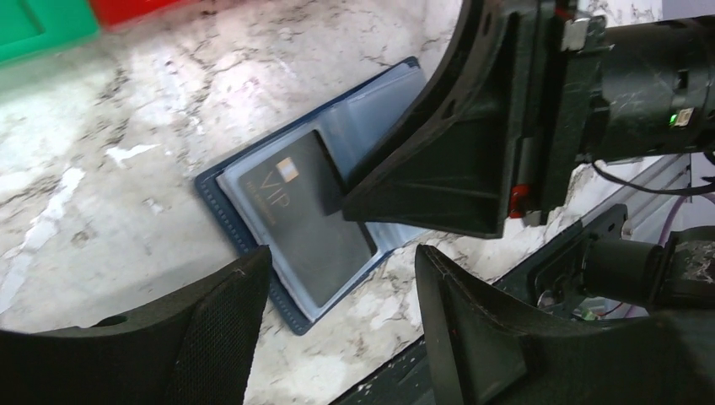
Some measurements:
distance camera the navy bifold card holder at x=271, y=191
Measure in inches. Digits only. 7.3
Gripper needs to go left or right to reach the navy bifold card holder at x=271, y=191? left
